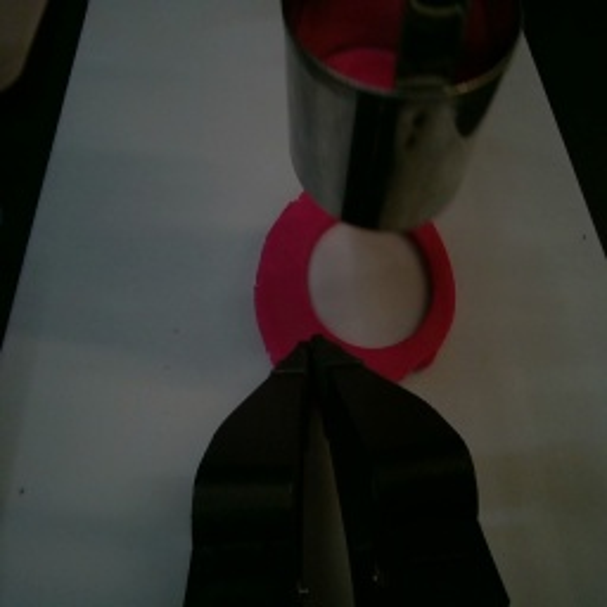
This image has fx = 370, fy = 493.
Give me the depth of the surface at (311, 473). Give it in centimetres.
13.0 cm
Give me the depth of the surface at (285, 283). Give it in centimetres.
14.8 cm
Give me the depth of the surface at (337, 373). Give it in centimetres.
11.2 cm
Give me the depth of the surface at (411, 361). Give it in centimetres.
13.7 cm
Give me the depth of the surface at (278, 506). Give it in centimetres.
7.0 cm
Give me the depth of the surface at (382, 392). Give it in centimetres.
9.8 cm
